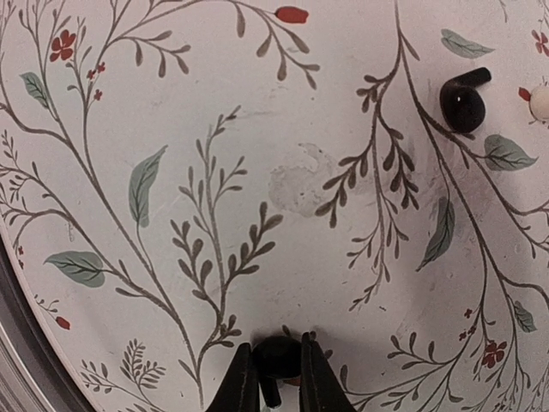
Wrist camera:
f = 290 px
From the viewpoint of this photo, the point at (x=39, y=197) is 9.5 cm away.
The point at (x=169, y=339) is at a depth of 9.8 cm.
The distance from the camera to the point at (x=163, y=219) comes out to 9.4 cm.
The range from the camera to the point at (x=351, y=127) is 9.0 cm.
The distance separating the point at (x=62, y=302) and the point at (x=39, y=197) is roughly 4.6 cm.
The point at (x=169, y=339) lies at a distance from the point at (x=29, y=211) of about 8.2 cm.
